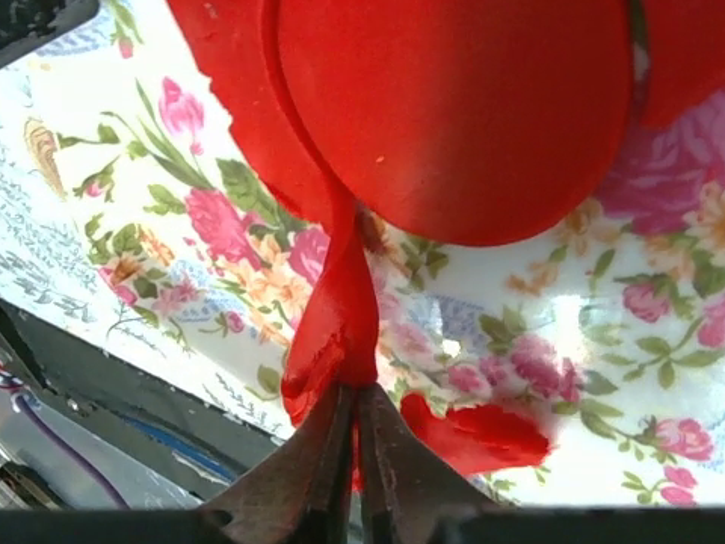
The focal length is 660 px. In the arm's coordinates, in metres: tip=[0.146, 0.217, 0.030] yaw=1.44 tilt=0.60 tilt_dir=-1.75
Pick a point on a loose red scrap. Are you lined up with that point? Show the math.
Loose red scrap: at (475, 434)
Going straight down, the gripper lands at: (404, 332)
Error right in the image ≈ 0.024 m
Error up in the image ≈ -0.016 m
Image right, in the arm's axes = (cos(yaw), sin(yaw)) = (cos(1.44), sin(1.44)) = (0.130, 0.991)
Image up, in the arm's axes = (-sin(yaw), cos(yaw)) = (-0.991, 0.130)
Move = error right × image right + error up × image up = 0.024 × (0.130, 0.991) + (-0.016) × (-0.991, 0.130) = (0.019, 0.022) m
New position = tip + move = (0.146, 0.217) + (0.019, 0.022) = (0.165, 0.239) m
Distance to move = √(0.019² + 0.022²) = 0.029 m
Lined up (within 0.02 m)? 0.029 ≥ 0.02, so no
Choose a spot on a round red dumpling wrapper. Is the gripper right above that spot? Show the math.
Round red dumpling wrapper: at (452, 79)
Going straight down, the gripper lands at: (404, 332)
Error right in the image ≈ 0.009 m
Error up in the image ≈ 0.073 m
Image right, in the arm's axes = (cos(yaw), sin(yaw)) = (cos(1.44), sin(1.44)) = (0.130, 0.991)
Image up, in the arm's axes = (-sin(yaw), cos(yaw)) = (-0.991, 0.130)
Move = error right × image right + error up × image up = 0.009 × (0.130, 0.991) + 0.073 × (-0.991, 0.130) = (-0.071, 0.018) m
New position = tip + move = (0.146, 0.217) + (-0.071, 0.018) = (0.075, 0.235) m
Distance to move = √((-0.071)² + 0.018²) = 0.073 m
Lined up (within 0.02 m)? 0.073 ≥ 0.02, so no
